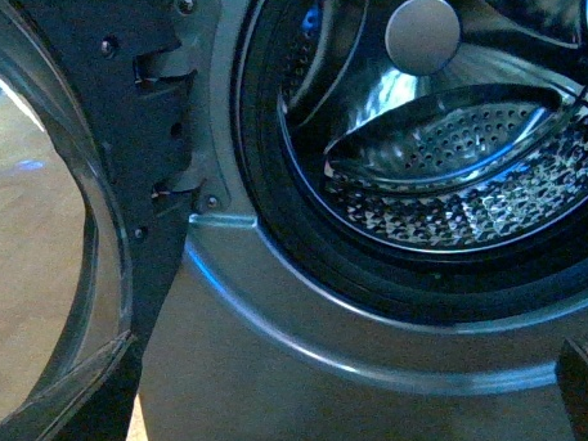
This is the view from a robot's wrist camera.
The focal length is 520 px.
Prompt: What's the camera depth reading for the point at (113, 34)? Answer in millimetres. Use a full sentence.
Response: The camera depth at the point at (113, 34) is 284 millimetres.

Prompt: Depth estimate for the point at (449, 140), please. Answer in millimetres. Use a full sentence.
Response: The estimated depth of the point at (449, 140) from the camera is 768 millimetres.

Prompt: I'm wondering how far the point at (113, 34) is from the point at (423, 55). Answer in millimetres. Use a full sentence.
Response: As the crow flies, the point at (423, 55) to the point at (113, 34) is 573 millimetres.

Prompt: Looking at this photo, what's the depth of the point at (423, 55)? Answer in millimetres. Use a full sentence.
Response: From the lens, the point at (423, 55) is about 761 millimetres away.

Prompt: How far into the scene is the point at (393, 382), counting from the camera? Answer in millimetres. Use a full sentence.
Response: In this image, the depth of the point at (393, 382) is roughly 490 millimetres.

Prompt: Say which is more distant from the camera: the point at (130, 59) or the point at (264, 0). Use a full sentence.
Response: Of the point at (130, 59) and the point at (264, 0), the one with the larger depth is the point at (264, 0).

